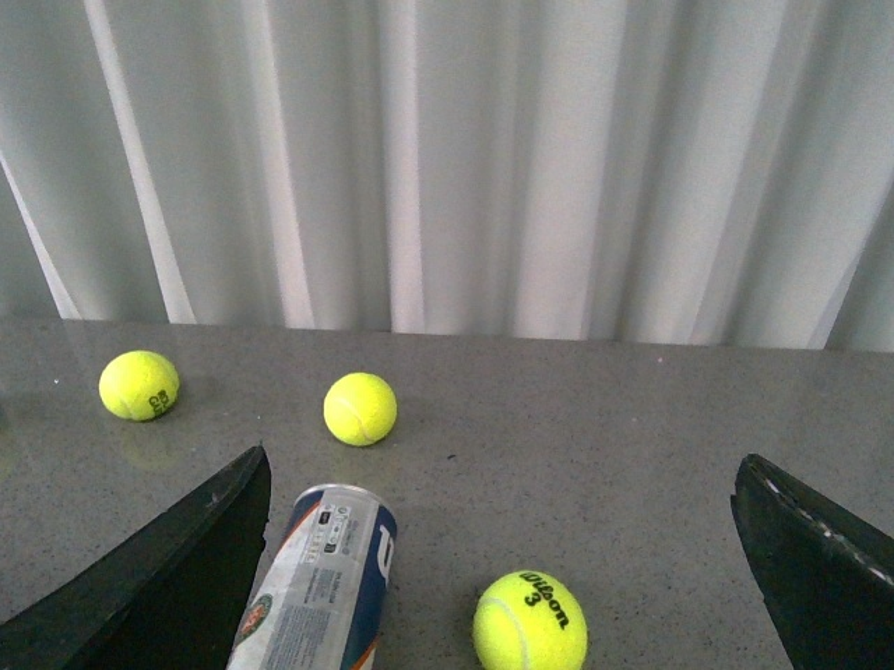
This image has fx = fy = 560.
the can at 323,578 separation from fingertips: 271mm
